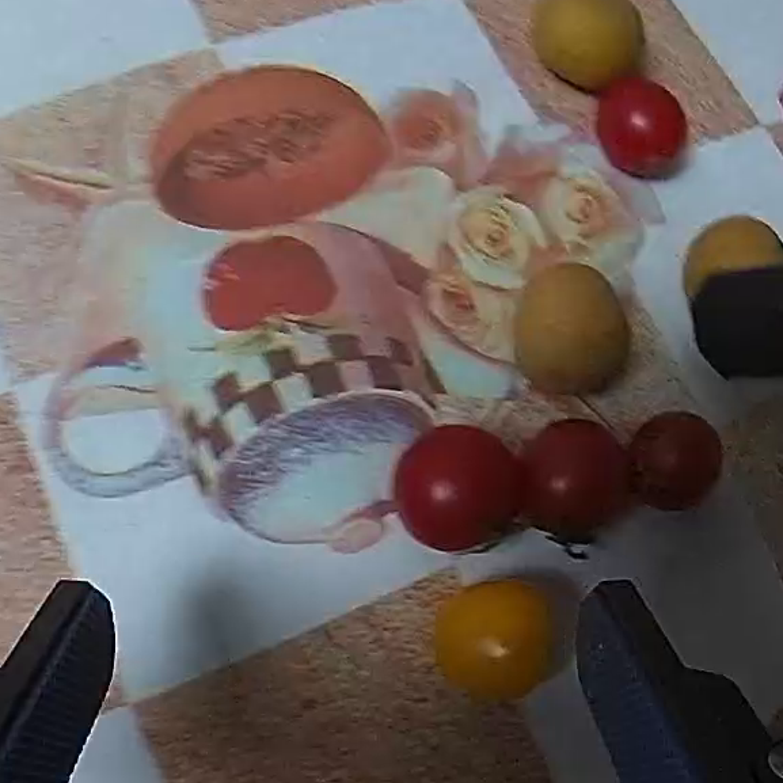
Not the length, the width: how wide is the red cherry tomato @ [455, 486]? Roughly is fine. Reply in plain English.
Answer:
Roughly 22 mm.
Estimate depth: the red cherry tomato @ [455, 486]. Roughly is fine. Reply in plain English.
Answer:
Approximately 140 mm.
